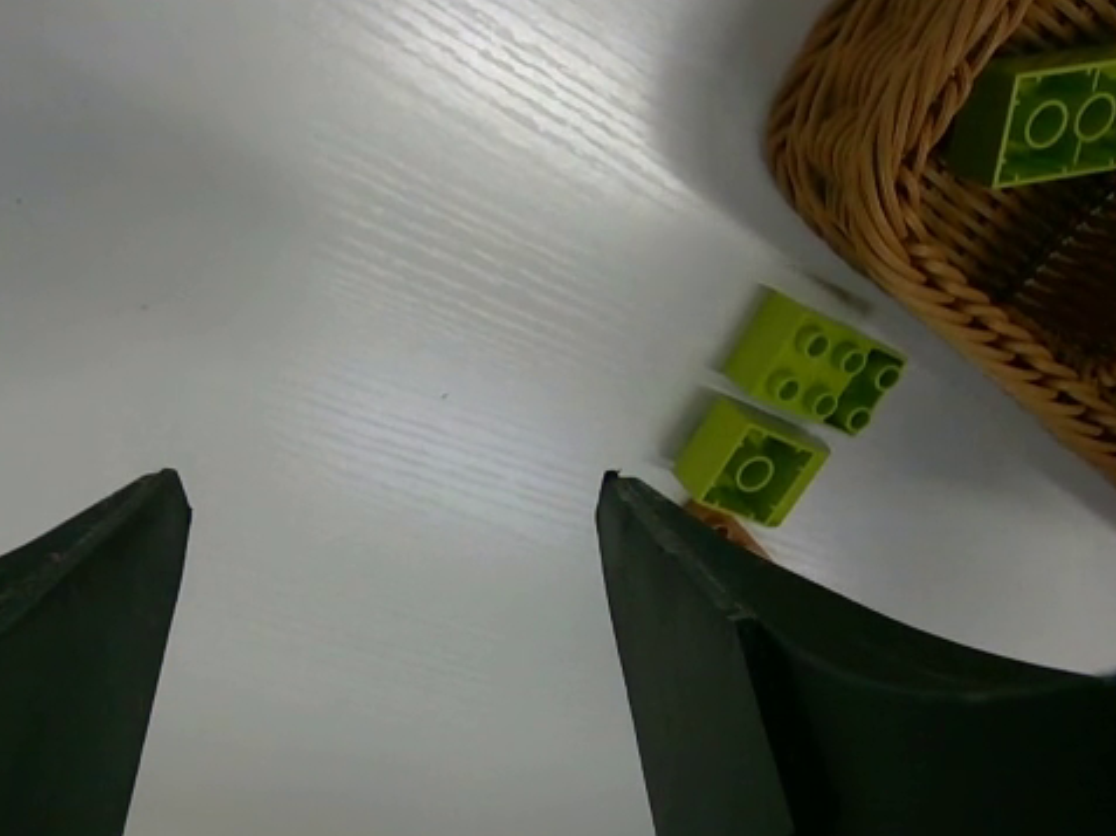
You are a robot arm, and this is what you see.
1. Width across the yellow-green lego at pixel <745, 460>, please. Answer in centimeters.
~4 centimeters.
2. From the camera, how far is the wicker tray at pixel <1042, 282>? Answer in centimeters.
~30 centimeters.
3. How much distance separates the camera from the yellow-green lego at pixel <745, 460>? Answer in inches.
~12 inches.
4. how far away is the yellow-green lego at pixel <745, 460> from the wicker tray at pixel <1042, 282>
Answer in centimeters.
~11 centimeters.
